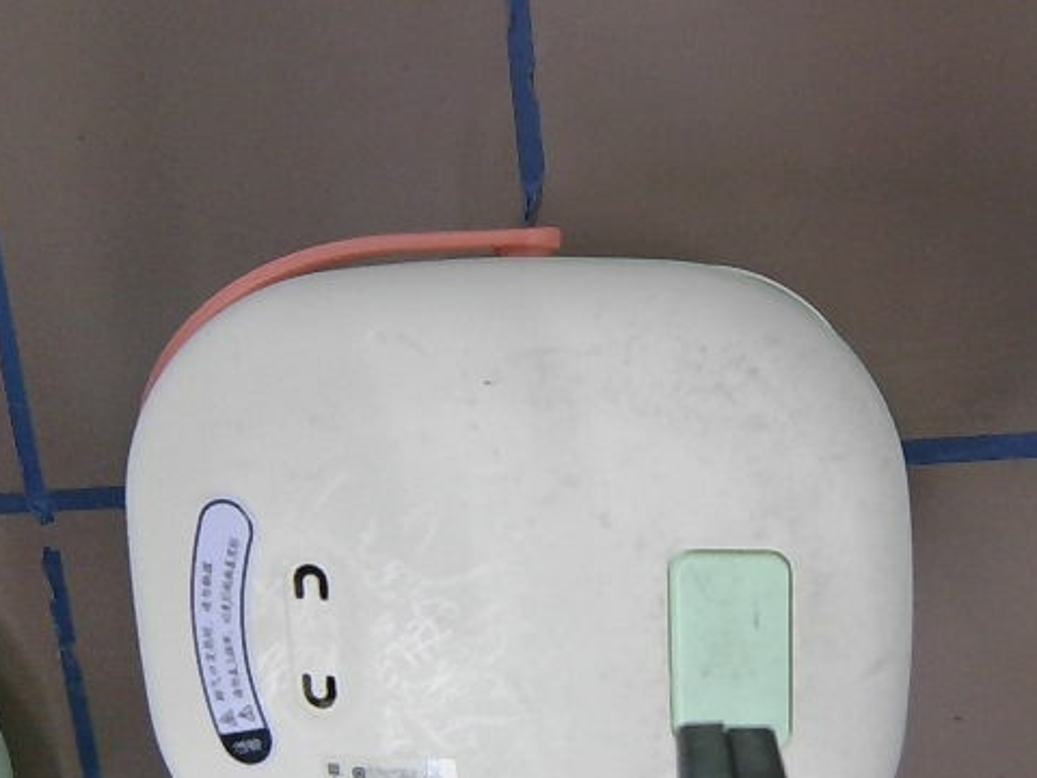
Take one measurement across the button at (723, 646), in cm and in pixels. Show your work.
Physical size: about 2.6 cm
Edge pixels: (670, 646), (791, 646)
Apparent size = 791 - 670 = 121 px
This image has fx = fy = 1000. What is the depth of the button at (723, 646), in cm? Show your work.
Depth = focal length * physical size / apparent size = 1000 * 2.6 / 121 = 21.5 cm
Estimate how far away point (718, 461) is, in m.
0.209
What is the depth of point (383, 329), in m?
0.220
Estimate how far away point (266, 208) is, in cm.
40.9
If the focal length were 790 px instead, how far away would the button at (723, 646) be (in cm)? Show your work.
Depth = focal length * physical size / apparent size = 790 * 2.6 / 121 = 17.0 cm
